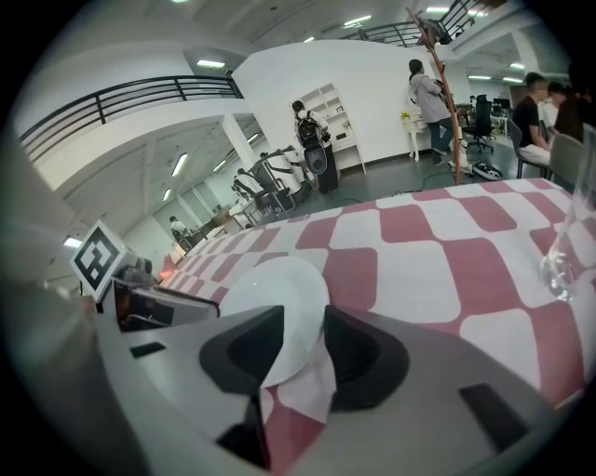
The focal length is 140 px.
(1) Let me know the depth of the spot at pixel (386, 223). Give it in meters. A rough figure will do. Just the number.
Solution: 0.2
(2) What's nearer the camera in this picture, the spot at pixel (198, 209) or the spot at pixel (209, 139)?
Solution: spot at pixel (209, 139)
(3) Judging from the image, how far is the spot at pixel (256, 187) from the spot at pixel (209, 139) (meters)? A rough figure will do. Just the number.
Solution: 3.1
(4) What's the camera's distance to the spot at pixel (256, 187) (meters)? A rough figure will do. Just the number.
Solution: 2.1
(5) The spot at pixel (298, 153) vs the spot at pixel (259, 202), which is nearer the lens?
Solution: spot at pixel (259, 202)
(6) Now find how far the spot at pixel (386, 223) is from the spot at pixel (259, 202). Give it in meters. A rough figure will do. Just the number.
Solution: 2.1
